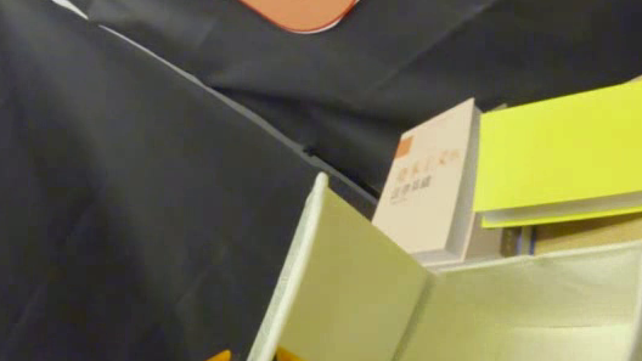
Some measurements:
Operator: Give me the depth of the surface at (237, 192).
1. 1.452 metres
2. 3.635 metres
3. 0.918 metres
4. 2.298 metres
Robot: 3.
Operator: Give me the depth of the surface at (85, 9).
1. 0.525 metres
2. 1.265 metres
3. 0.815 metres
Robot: 3.
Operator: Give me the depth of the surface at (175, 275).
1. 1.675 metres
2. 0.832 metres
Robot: 2.
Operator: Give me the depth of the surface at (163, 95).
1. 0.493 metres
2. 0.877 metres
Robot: 2.
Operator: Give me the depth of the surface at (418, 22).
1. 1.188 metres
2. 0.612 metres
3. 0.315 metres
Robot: 2.
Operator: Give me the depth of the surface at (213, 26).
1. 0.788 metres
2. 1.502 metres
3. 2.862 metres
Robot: 1.
